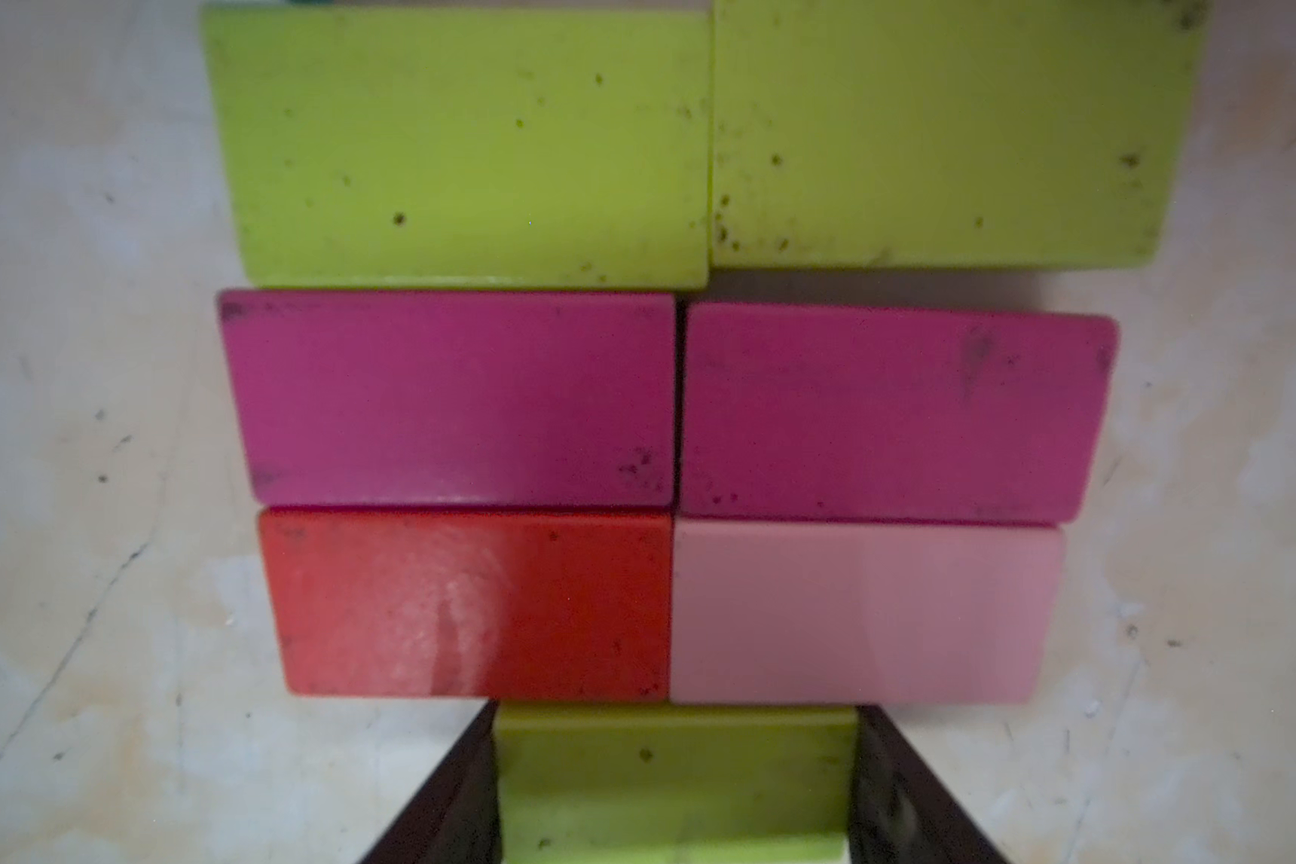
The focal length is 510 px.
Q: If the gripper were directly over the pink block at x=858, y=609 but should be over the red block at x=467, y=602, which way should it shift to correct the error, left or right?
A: Left
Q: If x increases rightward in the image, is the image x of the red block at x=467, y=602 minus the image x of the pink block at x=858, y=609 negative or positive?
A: Negative
